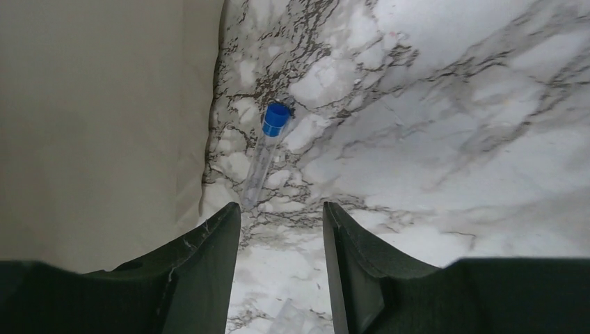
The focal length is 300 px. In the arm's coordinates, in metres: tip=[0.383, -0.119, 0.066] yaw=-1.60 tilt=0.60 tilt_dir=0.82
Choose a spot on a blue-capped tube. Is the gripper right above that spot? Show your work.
Blue-capped tube: at (277, 115)
Spot straight below the gripper: (321, 167)
Gap right in the picture ≈ -0.025 m
Gap up in the picture ≈ 0.032 m
Picture right, in the arm's axes = (cos(yaw), sin(yaw)) = (cos(-1.60), sin(-1.60)) = (-0.029, -1.000)
Picture up, in the arm's axes = (-sin(yaw), cos(yaw)) = (1.000, -0.029)
Move = gap right × picture right + gap up × picture up = -0.025 × (-0.029, -1.000) + 0.032 × (1.000, -0.029) = (0.033, 0.024) m
New position = tip + move = (0.383, -0.119) + (0.033, 0.024) = (0.416, -0.095) m
Length of the move = √(0.033² + 0.024²) = 0.041 m
Lined up (within 0.02 m)? 0.041 ≥ 0.02, so no
